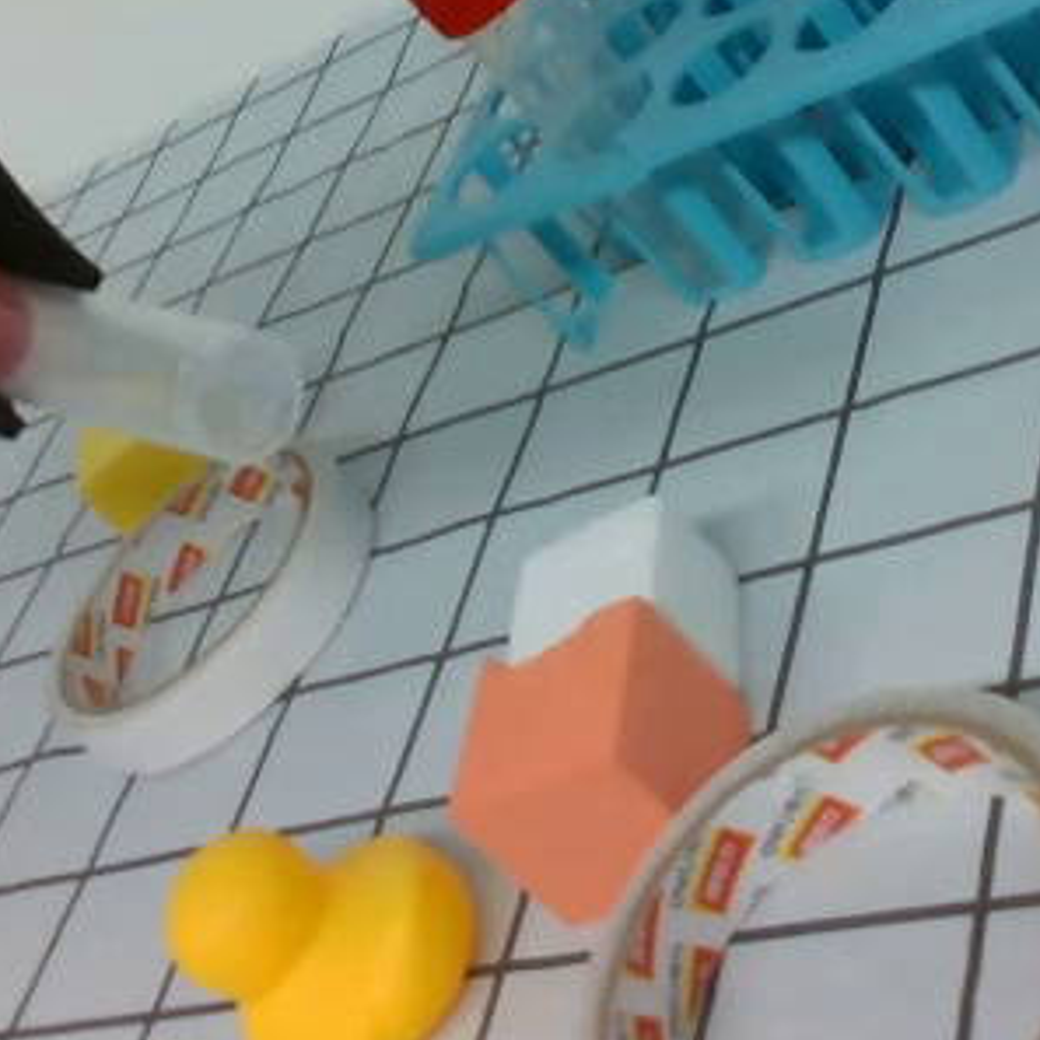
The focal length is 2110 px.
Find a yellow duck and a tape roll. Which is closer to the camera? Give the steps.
Yellow duck: pixel (337, 957), depth ≈ 36.4 cm
Tape roll: pixel (148, 698), depth ≈ 48.9 cm
Compare the depths: 36.4 < 48.9
Closer to the camera: yellow duck
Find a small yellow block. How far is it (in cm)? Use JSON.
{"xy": [127, 477], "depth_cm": 56.4}
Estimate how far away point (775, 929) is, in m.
0.334
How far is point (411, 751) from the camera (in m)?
0.434
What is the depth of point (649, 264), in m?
0.504
